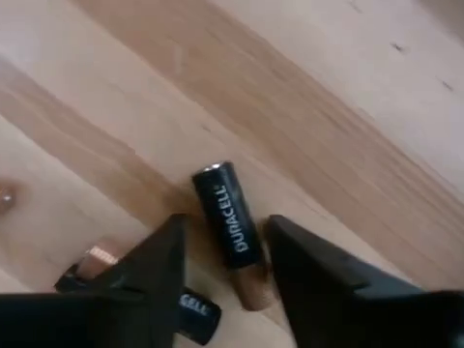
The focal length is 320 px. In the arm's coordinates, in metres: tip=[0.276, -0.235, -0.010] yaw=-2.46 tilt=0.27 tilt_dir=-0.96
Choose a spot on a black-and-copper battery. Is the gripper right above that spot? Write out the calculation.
Black-and-copper battery: pixel (231, 235)
Going straight down, the gripper lands at: (231, 228)
Error right in the image: about -0.001 m
Error up in the image: about 0.000 m
Image right, in the arm's axes = (cos(yaw), sin(yaw)) = (cos(-2.46), sin(-2.46)) = (-0.777, -0.630)
Image up, in the arm's axes = (-sin(yaw), cos(yaw)) = (0.630, -0.777)
Move = error right * image right + error up * image up = -0.001 * (-0.777, -0.630) + 0.000 * (0.630, -0.777) = (0.001, 0.001) m
New position = tip + move = (0.276, -0.235) + (0.001, 0.001) = (0.277, -0.234) m
Length of the move = sqrt(0.001^2 + 0.001^2) = 0.001 m
Lined up (within 0.02 m)? 0.001 < 0.02, so yes
